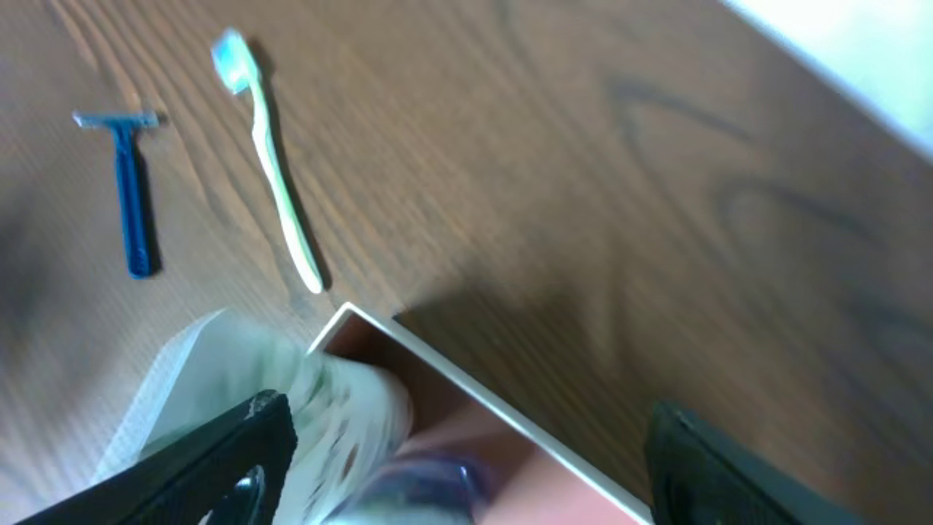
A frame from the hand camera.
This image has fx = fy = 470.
Relative to the gripper, where exactly is the toothbrush at (235, 63): left/right, above/below, ahead/behind (millimetres)?
left: 152 mm; up: 61 mm; forward: 263 mm

